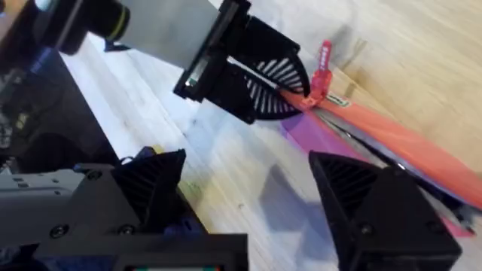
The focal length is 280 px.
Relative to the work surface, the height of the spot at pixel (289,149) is 0 millimeters.
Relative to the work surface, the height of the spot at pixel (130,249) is 295 millimeters.
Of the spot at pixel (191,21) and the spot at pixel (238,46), the spot at pixel (191,21) is higher.
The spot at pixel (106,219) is 290 millimeters above the work surface.
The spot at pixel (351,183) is 230 millimeters above the work surface.
